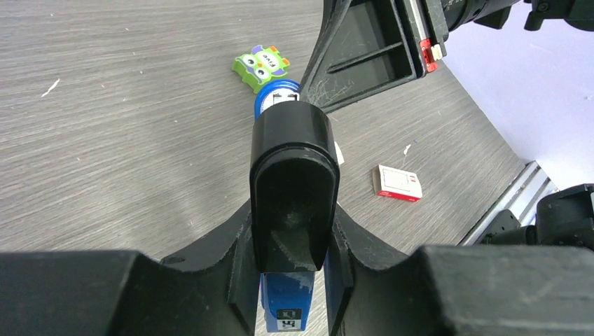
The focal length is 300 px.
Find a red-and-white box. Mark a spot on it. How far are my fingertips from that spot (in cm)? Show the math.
Where the fingertips would meet: at (291, 206), depth: about 14.9 cm
Red-and-white box: at (396, 185), depth: about 39.9 cm
Forward = object depth - fingertip depth = 39.9 - 14.9 = 25.0 cm
Right of the fingertips: about 13.5 cm
Down from the fingertips: about 0.2 cm
Straight-line distance = sqrt(forward^2 + right^2 + down^2) = sqrt(25.0^2 + 13.5^2 + 0.2^2) = 28.4 cm
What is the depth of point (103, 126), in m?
0.290
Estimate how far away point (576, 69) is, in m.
0.526
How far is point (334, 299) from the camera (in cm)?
10.2
